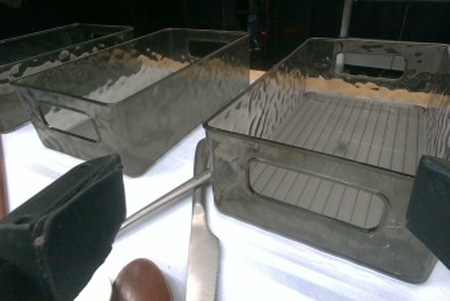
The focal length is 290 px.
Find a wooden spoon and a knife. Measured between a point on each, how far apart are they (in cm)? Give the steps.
Wooden spoon: pixel (140, 286), depth ≈ 16.3 cm
Knife: pixel (199, 293), depth ≈ 17.2 cm
Offset across the image ≈ 3.3 cm
Depth offset = 17.2 − 16.3 = 0.9 cm
Distance = √(offset across the image² + depth offset²) = √(3.3² + 0.9²) = 3.4 cm
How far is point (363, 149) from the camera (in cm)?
29.2
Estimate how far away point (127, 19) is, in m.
1.670
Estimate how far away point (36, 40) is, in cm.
50.6
